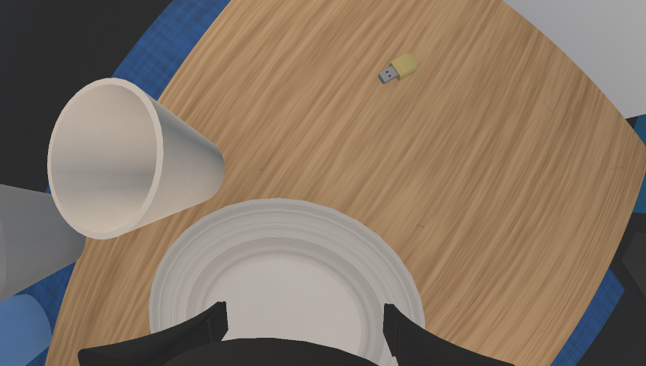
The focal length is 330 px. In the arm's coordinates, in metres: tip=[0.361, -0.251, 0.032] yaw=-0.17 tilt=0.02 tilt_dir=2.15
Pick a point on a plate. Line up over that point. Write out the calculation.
Plate: at (286, 277)
Going straight down, the gripper lands at: (312, 277)
Gap right in the picture ≈ -0.017 m
Gap up in the picture ≈ 0.000 m
Picture right, in the arm's axes = (cos(yaw), sin(yaw)) = (cos(-0.17), sin(-0.17)) = (0.986, -0.169)
Picture up, in the arm's axes = (-sin(yaw), cos(yaw)) = (0.169, 0.986)
Move = gap right · picture right + gap up · picture up = -0.017 · (0.986, -0.169) + 0.000 · (0.169, 0.986) = (-0.017, 0.003) m
Target = tip + move = (0.361, -0.251) + (-0.017, 0.003) = (0.344, -0.248) m
Length of the move = √((-0.017)² + 0.003²) = 0.017 m
Already lined up (within 0.02 m)? 0.017 < 0.02, so yes
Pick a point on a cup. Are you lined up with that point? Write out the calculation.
Cup: at (123, 161)
Going straight down, the gripper lands at: (312, 277)
Gap right in the picture ≈ -0.114 m
Gap up in the picture ≈ 0.080 m
Picture right, in the arm's axes = (cos(yaw), sin(yaw)) = (cos(-0.17), sin(-0.17)) = (0.986, -0.169)
Picture up, in the arm's axes = (-sin(yaw), cos(yaw)) = (0.169, 0.986)
Move = gap right · picture right + gap up · picture up = -0.114 · (0.986, -0.169) + 0.080 · (0.169, 0.986) = (-0.099, 0.098) m
Target = tip + move = (0.361, -0.251) + (-0.099, 0.098) = (0.262, -0.153) m
Length of the move = √((-0.099)² + 0.098²) = 0.139 m
Lined up (within 0.02 m)? 0.139 ≥ 0.02, so no
